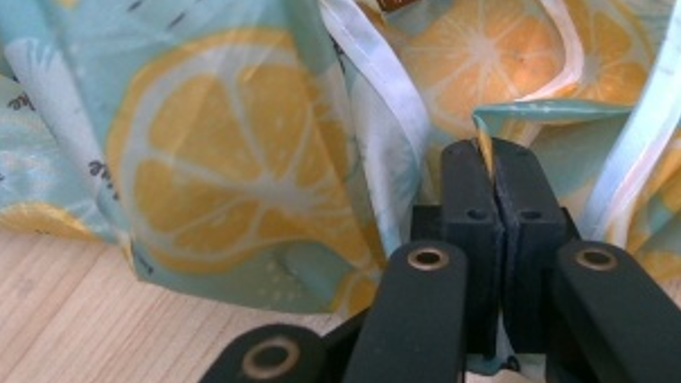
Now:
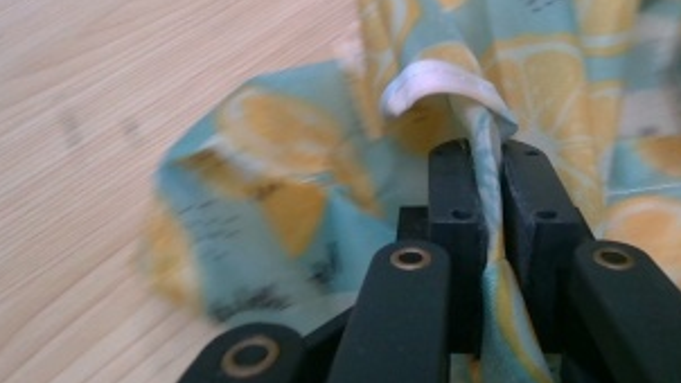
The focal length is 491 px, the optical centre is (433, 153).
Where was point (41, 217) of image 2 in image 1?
out of view
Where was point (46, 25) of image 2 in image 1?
out of view
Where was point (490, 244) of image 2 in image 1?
moved
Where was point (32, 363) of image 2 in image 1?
out of view
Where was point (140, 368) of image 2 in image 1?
out of view
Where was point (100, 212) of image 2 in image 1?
out of view
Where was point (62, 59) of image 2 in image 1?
out of view
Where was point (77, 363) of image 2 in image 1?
out of view
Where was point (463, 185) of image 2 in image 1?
on the gripper
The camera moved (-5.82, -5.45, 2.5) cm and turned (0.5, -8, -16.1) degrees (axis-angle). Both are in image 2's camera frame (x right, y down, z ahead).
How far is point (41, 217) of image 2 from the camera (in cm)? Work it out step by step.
Match in image 1: out of view, so can't triangulate
Estimated depth: about 16.9 cm
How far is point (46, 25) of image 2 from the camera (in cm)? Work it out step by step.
Match in image 1: out of view, so can't triangulate
Estimated depth: about 21.4 cm
